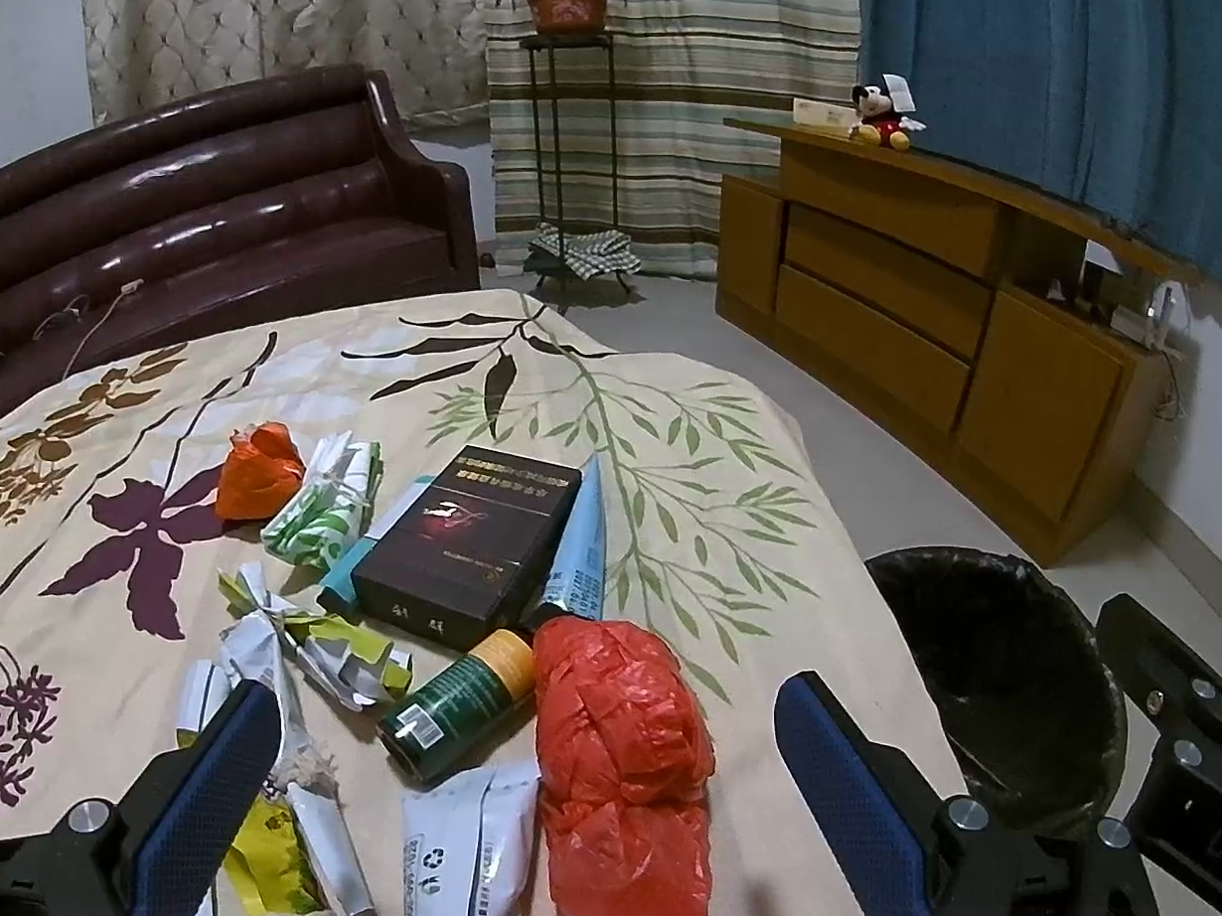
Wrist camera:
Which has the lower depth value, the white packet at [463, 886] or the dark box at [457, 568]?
Checking the white packet at [463, 886] against the dark box at [457, 568], the one with less depth is the white packet.
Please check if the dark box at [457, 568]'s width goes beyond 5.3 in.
no
